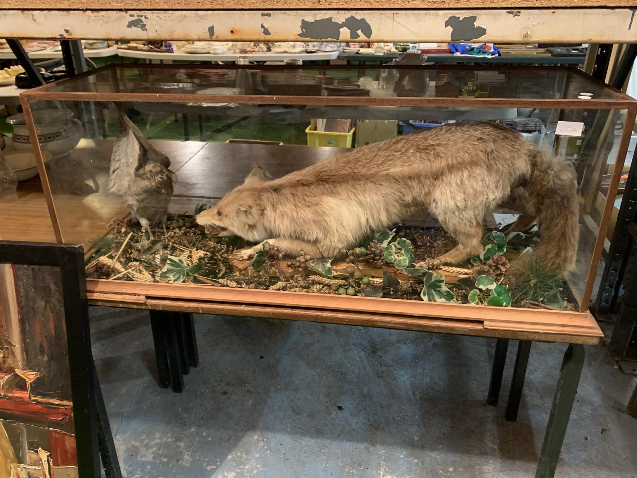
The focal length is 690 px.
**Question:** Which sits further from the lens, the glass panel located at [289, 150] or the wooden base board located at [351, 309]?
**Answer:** The glass panel.

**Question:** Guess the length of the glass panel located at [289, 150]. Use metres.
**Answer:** 1.249 m.

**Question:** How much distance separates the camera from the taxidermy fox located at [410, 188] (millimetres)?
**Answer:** 1483 mm.

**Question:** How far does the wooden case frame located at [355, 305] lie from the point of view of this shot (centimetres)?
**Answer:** 141.9 cm.

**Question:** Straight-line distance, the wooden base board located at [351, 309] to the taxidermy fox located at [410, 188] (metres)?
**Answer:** 0.292 m.

